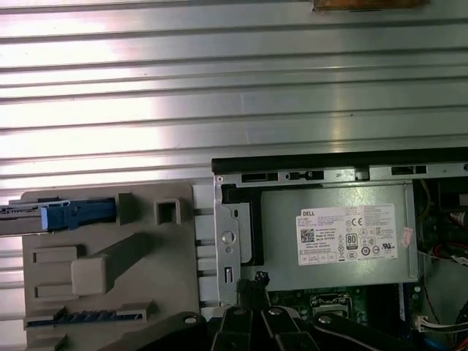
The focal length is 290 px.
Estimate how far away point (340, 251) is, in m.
0.219
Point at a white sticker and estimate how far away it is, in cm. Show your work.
Pixel: (352, 233)
Opposite edges: (297, 237), (396, 230)
Size in the image = sqrt((396 - 297)^2 + (237 - 230)^2) = 99 px
Real size ≈ 7.7 cm
Distance from the camera = focal length * real size / size in the image = 290 * 7.7 / 99 = 22.6 cm
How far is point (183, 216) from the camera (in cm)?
34.5
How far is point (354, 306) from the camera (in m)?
0.357
